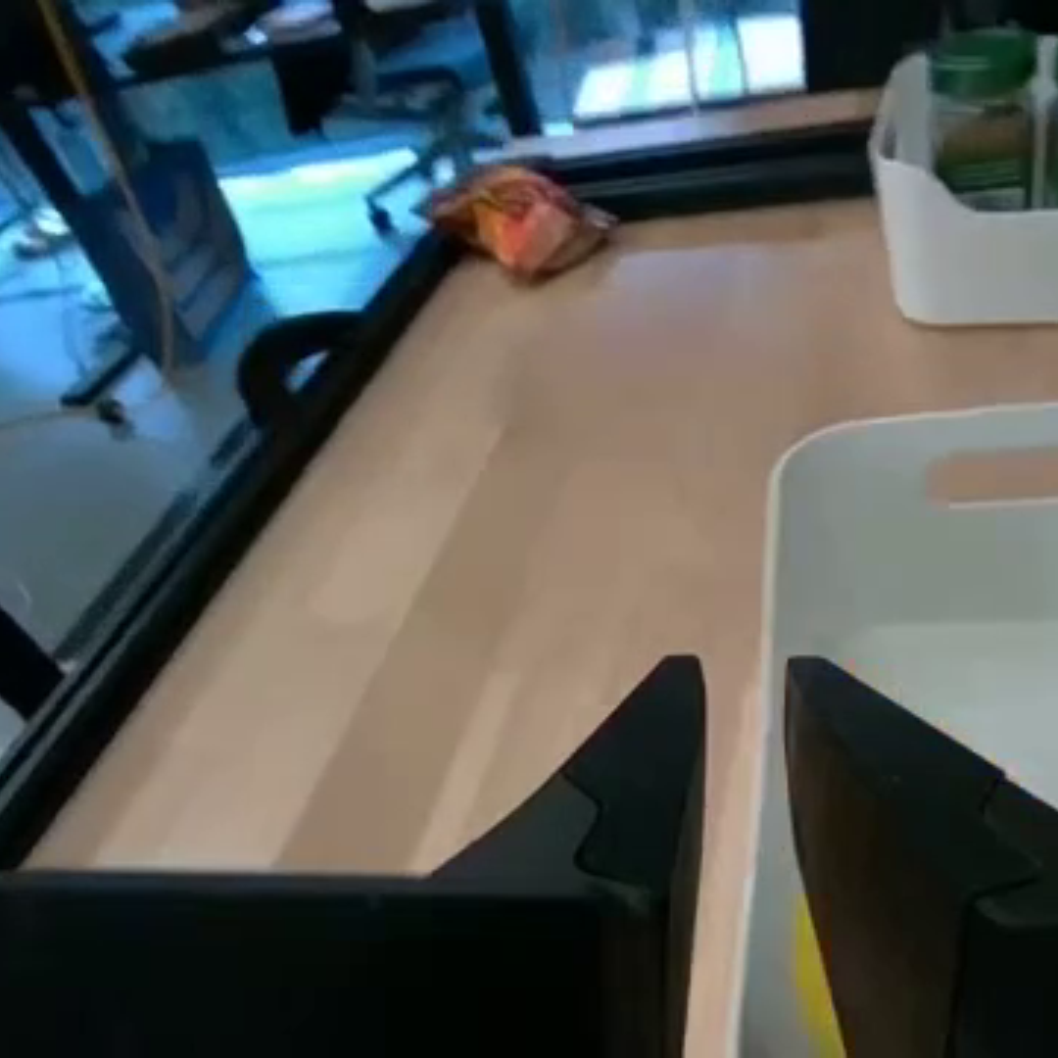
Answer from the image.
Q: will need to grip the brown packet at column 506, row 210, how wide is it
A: about 5.9 cm
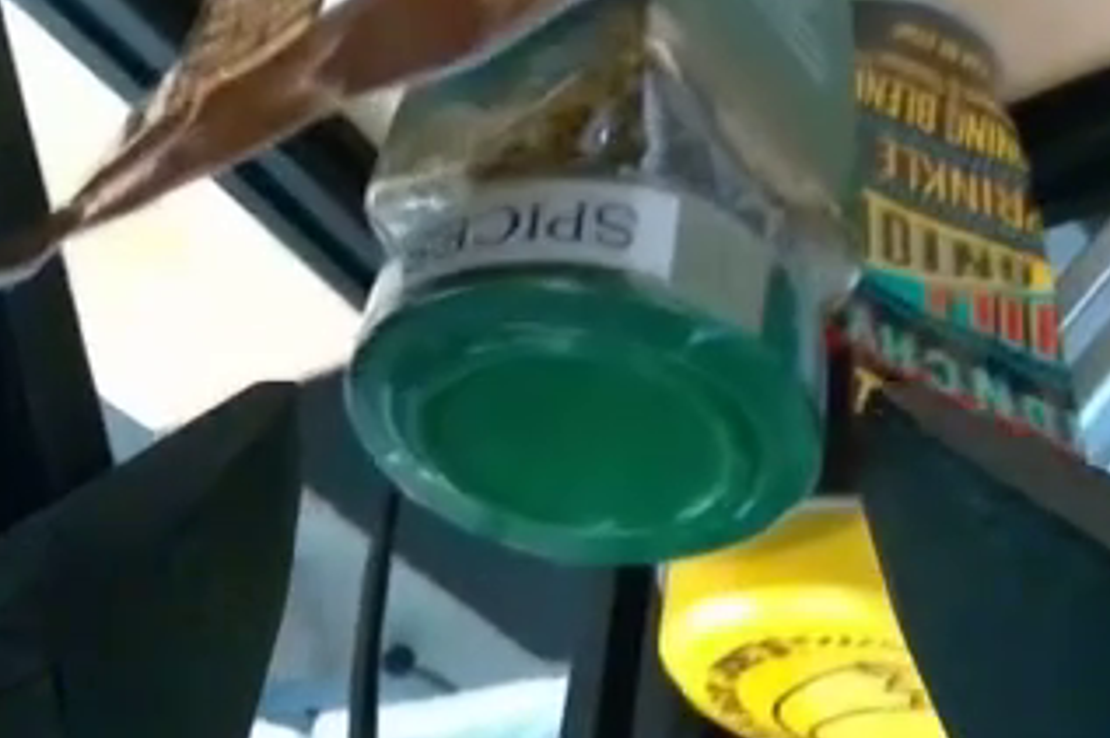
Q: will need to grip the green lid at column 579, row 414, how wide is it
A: about 4.2 cm
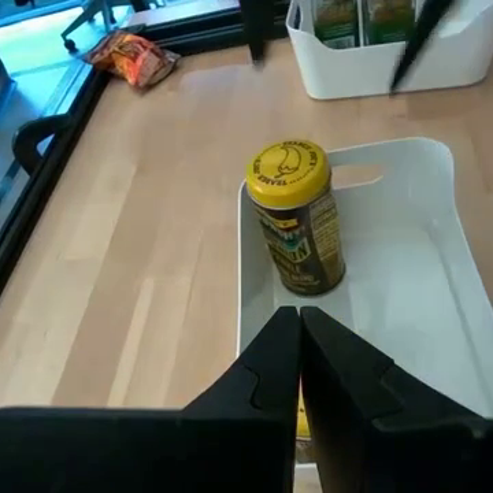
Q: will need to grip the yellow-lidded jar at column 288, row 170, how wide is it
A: about 4.7 cm
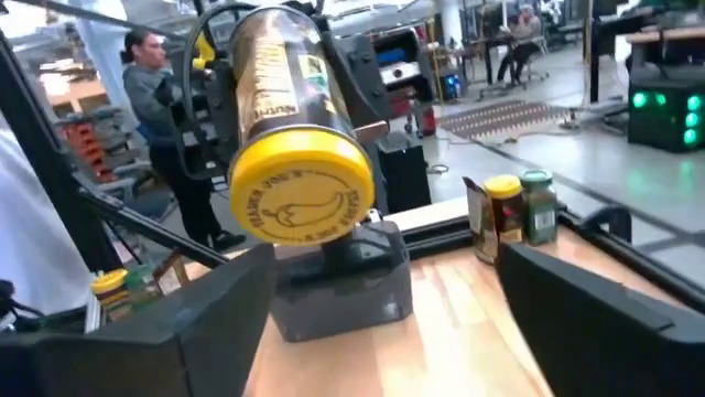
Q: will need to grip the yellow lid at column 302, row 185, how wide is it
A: about 4.6 cm
